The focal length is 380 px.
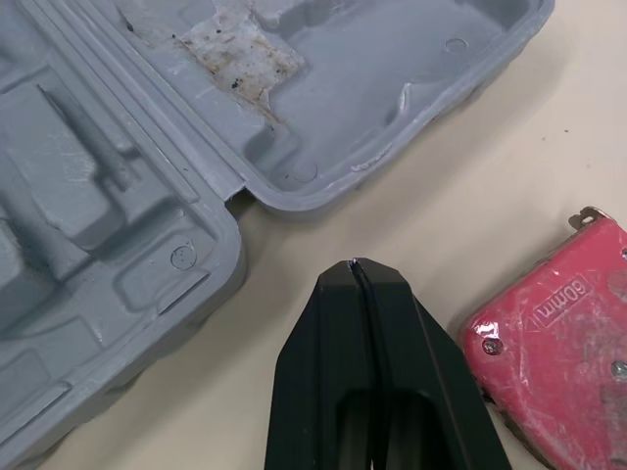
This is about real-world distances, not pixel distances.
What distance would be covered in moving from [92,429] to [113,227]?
55 millimetres

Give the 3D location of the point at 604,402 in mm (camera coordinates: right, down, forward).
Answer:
(69, 40, 92)

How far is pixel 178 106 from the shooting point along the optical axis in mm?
125

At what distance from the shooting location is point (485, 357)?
0.095 m

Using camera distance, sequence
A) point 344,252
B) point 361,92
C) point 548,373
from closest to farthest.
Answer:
point 548,373 < point 344,252 < point 361,92

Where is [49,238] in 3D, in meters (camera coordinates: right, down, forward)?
(-0.082, 0.001, 0.116)

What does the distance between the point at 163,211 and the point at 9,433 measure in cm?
6.7

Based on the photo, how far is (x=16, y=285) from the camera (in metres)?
0.110

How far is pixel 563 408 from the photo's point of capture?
9.2cm

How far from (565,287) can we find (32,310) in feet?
0.484

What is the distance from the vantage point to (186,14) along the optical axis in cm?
15.6

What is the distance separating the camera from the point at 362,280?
0.080 metres

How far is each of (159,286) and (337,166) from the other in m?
0.063

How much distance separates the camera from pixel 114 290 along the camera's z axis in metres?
0.113

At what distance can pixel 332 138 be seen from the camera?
131 mm

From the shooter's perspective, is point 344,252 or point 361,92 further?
point 361,92

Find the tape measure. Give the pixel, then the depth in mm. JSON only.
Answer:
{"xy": [554, 338], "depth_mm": 96}

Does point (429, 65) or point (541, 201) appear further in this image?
point (429, 65)
